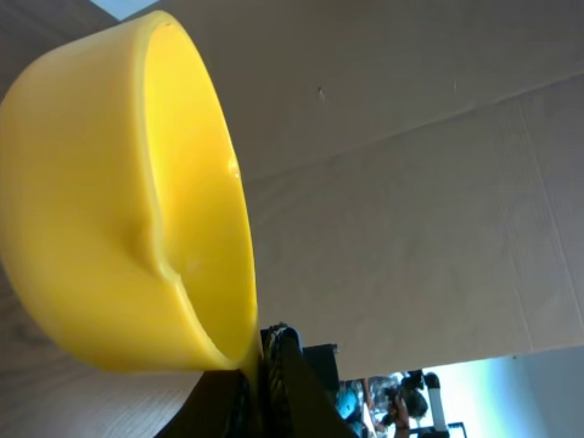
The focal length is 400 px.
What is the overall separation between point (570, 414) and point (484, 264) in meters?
2.73

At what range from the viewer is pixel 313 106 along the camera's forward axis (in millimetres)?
707

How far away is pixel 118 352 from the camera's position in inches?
2.98

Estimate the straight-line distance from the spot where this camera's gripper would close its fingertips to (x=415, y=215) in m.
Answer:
0.62

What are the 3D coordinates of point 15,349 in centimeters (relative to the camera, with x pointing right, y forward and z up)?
(-29.8, 39.9, -14.1)

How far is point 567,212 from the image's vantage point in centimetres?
62.0

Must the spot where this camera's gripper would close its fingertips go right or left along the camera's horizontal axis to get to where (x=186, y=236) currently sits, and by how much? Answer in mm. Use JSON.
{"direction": "left", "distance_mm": 31}

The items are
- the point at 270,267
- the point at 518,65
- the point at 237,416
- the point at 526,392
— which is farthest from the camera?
the point at 526,392

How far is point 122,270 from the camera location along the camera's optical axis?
67 millimetres

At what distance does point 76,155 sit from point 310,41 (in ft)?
2.29

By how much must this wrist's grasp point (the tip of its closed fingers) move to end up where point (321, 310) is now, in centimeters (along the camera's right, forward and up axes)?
(6.2, 64.7, -13.7)

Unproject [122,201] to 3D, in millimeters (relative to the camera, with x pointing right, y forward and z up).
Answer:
(-29, 66, 3)

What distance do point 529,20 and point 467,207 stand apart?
0.944 ft

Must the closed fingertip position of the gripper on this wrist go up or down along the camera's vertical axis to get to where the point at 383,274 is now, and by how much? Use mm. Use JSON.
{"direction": "down", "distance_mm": 63}

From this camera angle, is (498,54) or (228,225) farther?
(498,54)

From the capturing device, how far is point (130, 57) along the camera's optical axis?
71 millimetres

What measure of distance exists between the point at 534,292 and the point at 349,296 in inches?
11.30

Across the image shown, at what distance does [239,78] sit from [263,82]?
0.164 ft

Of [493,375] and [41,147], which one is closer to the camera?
[41,147]

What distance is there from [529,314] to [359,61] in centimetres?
49.2

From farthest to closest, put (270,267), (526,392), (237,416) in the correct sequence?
(526,392) > (270,267) > (237,416)

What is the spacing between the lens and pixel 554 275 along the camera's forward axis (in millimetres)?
633

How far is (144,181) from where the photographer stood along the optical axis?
0.07 m

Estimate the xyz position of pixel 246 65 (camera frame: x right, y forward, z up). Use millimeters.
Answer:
(-87, 733, 287)

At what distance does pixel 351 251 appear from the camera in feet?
2.35

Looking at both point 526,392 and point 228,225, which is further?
point 526,392

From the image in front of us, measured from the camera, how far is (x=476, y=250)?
0.66 metres
